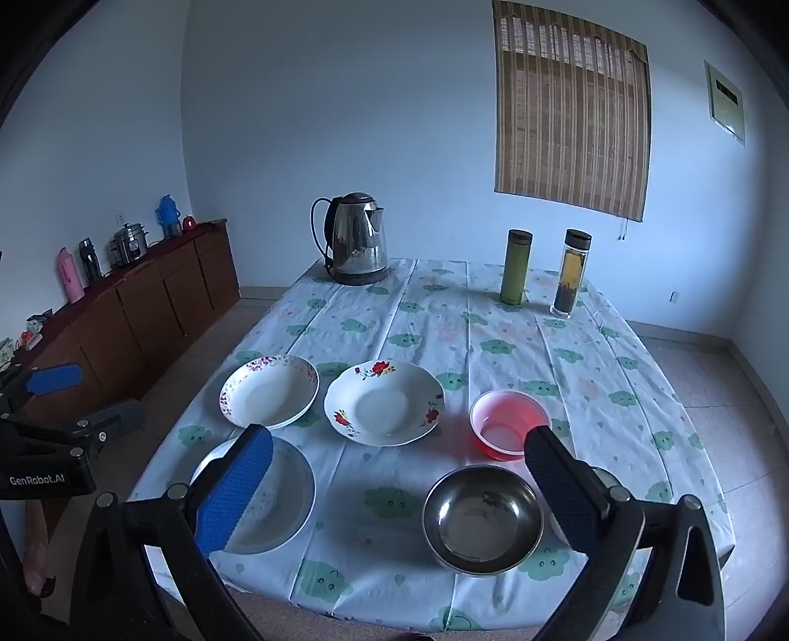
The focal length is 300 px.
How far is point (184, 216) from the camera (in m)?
2.087
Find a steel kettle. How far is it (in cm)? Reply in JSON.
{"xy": [354, 219], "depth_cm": 75.7}
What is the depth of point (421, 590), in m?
0.236
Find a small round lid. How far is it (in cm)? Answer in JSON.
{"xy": [576, 239], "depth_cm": 57.9}
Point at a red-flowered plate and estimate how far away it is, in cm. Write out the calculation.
Position in the image: (379, 404)
Edge pixels: (324, 403), (444, 403)
Apparent size = 444 - 324 = 120 px
Physical size: about 17.6 cm
Depth = focal length * physical size / apparent size = 300 * 17.6 / 120 = 44.0 cm
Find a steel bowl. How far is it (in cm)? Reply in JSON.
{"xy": [483, 519], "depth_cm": 27.7}
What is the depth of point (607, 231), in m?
1.692
